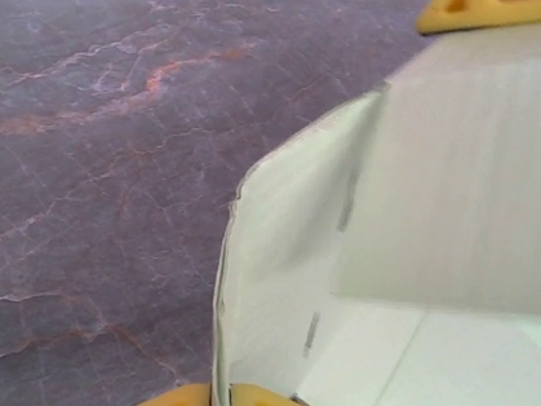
Q1. Of pixel <158, 122> and pixel <408, 0>, which is a longer way from the camera? Answer in a sentence.
A1. Pixel <408, 0> sits farther back.

Q2. Please compare pixel <110, 175> and pixel <103, 341> and say which is nearer to the camera. Answer in a sentence.
A2. Pixel <103, 341> is closer to the camera.

Q3. Checking: how far is pixel <351, 389> from my camera right now? Use centimetres. Tell me briefly.
A3. About 20.8 cm from the camera.

Q4. Tell me the distance between the camera and pixel <459, 322>. Use centimetres. Tell me briefly.
A4. About 26.4 cm from the camera.

Q5. What is the distance between the camera and pixel <128, 361>? Use centimetres. Answer in a sentence.
A5. The depth is 18.4 cm.

Q6. Compute the norm of the vector from pixel <351, 389> to pixel <103, 341>. Use centimetres. Tell me briefly.
A6. Somewhere around 10.1 cm.

Q7. Can you estimate how far pixel <110, 175> is from pixel <408, 0>? Use centimetres. Tell me briefly.
A7. 33.0 cm or so.

Q8. Estimate, in the real 3D scene, the distance from pixel <158, 122> to pixel <128, 361>. Use centimetres. Answer in a sentence.
A8. They're about 12.4 cm apart.

